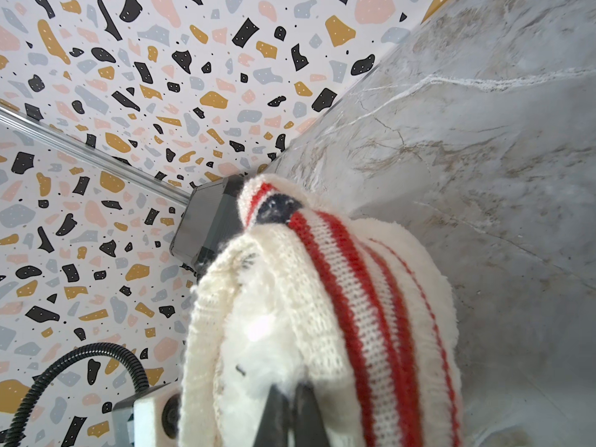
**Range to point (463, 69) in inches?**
13.7 inches or so.

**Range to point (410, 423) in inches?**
3.2 inches or so.

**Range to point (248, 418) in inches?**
3.6 inches or so.

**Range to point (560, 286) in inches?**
8.1 inches or so.

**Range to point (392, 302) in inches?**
3.6 inches or so.

